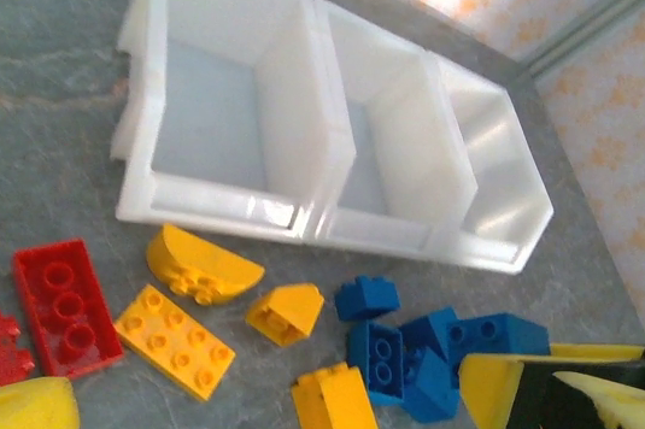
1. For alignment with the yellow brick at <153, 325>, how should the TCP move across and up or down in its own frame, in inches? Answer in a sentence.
Move 3.2 inches to the left and 3.4 inches down.
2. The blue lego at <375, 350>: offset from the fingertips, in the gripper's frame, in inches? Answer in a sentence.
The hand-frame displacement from the fingertips to the blue lego at <375, 350> is 1.8 inches to the right, 5.5 inches down and 7.0 inches forward.
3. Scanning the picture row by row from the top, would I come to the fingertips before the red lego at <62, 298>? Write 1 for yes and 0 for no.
0.
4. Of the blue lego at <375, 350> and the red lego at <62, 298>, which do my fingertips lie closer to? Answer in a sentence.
Closer one's the red lego.
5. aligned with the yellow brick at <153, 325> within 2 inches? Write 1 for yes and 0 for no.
0
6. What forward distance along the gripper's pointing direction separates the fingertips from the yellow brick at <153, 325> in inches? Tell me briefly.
5.3 inches more.
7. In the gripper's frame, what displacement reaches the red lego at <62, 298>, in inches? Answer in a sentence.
In the end effector's own frame, reaching the red lego at <62, 298> takes a move of 4.5 inches to the left, 2.2 inches down and 4.5 inches forward.
